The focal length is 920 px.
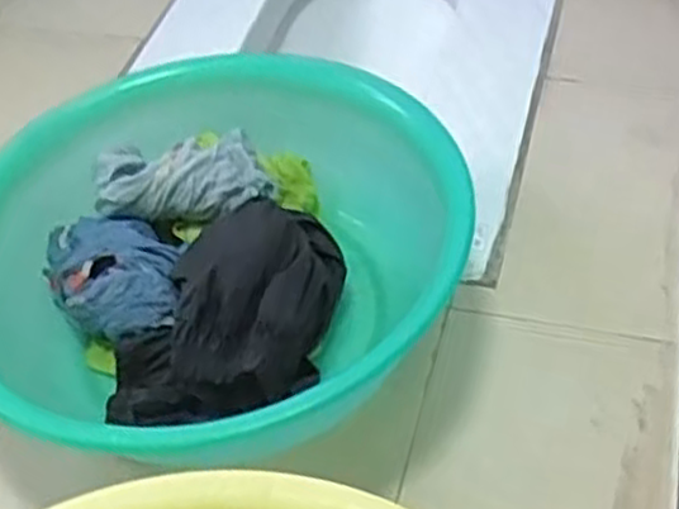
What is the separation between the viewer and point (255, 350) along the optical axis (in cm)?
60.9

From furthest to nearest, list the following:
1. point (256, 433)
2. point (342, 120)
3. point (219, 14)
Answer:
point (219, 14), point (342, 120), point (256, 433)

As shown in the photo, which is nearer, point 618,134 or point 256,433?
point 256,433

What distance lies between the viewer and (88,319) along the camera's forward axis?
0.690 m

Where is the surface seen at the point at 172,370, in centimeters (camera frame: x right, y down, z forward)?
(-11.6, 8.0, 64.2)

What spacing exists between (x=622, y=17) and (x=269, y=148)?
0.473 meters

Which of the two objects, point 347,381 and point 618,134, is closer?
point 347,381

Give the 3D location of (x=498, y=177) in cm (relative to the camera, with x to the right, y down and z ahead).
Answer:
(13.9, -6.7, 80.7)

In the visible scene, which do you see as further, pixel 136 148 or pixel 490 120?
pixel 490 120

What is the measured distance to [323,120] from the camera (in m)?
0.752

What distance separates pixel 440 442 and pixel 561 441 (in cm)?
8.4

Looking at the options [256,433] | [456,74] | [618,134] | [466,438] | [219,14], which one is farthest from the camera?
[219,14]

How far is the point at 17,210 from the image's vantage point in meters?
0.736

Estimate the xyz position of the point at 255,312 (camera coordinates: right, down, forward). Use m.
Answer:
(-0.058, 0.040, 0.633)

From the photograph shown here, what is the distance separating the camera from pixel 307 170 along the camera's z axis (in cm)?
77.5

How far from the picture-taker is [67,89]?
96.6 cm

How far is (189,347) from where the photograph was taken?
63.7 centimetres

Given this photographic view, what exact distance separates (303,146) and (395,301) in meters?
0.154

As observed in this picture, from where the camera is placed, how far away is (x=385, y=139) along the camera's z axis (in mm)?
720

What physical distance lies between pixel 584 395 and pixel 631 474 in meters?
0.066

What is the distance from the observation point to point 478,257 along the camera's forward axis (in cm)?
74.7

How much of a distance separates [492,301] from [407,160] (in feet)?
0.420

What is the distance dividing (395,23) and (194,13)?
22.1cm
